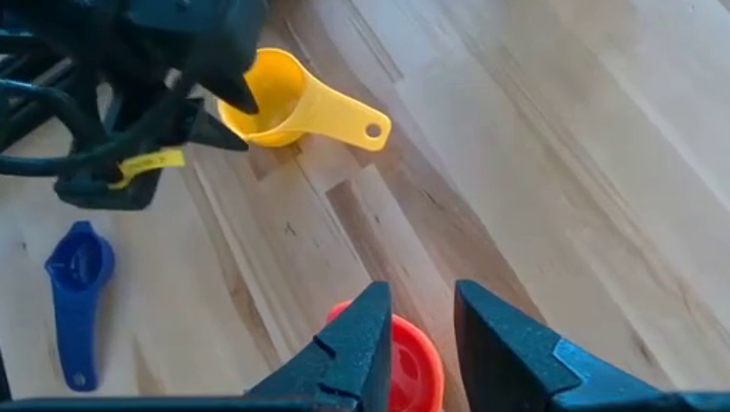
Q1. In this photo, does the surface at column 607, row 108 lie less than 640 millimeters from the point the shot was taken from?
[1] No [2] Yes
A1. 2

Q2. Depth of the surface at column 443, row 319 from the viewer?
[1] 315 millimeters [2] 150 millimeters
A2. 1

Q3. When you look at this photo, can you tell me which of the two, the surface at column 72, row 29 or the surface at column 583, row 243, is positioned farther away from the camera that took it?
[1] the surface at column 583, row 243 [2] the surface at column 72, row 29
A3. 1

